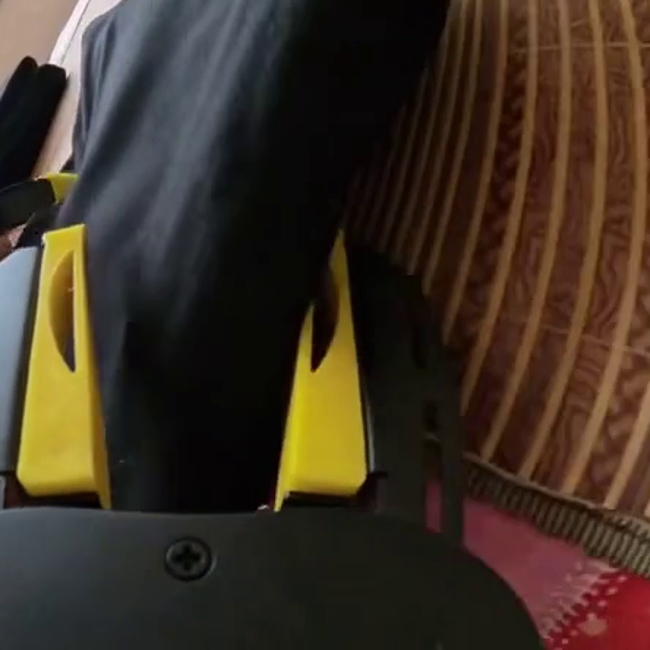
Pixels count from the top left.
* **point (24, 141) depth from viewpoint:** 57.2 cm
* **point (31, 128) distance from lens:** 58.1 cm
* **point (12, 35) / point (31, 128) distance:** 93.9 cm
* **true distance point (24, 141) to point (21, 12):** 101.1 cm
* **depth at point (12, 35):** 93.0 cm
